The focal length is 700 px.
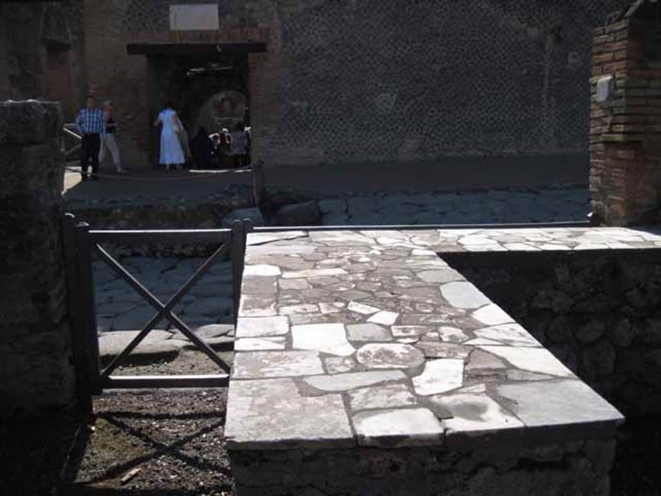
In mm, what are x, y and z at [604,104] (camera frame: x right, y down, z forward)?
(1928, -1010, 4922)

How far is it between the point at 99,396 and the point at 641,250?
340 centimetres

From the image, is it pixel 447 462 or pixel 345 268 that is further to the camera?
pixel 345 268

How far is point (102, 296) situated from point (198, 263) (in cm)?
160

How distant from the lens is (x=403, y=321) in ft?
8.82

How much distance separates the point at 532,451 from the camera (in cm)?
181

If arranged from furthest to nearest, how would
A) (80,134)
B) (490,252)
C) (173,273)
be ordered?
(80,134), (173,273), (490,252)

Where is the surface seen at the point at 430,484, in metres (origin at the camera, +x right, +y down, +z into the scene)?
(0.26, 0.62, 1.82)

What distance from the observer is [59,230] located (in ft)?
12.9

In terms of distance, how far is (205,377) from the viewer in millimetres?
4090

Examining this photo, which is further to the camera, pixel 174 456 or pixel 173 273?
pixel 173 273

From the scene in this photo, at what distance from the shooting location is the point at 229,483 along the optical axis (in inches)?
134

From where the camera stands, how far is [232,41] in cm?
1189

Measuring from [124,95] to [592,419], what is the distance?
11.6 meters

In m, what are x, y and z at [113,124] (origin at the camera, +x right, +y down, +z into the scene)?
(-3.64, -2.07, 11.73)

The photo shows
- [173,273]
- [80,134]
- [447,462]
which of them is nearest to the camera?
[447,462]

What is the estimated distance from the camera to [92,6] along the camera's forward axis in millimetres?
11797

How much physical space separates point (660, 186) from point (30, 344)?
4.18 m

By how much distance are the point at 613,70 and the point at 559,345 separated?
2.00 metres

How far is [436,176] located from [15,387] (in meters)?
8.18

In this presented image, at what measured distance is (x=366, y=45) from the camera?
12.2 meters

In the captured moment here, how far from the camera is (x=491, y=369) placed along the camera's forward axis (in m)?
2.17

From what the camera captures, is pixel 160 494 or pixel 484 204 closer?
pixel 160 494
